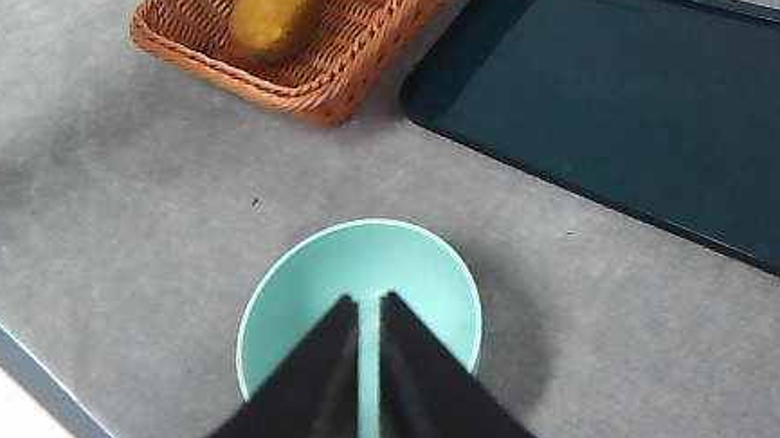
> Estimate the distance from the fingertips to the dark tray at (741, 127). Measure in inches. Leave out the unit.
15.1
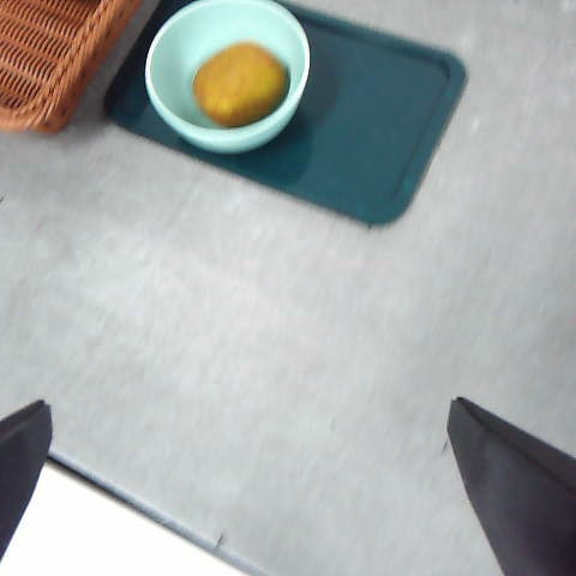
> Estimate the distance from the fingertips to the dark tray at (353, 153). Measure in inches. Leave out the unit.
13.3
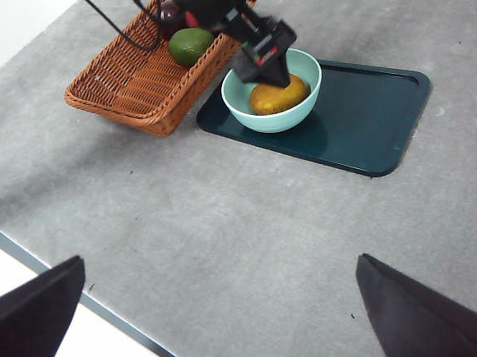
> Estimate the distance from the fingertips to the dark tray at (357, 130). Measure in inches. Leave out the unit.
14.1
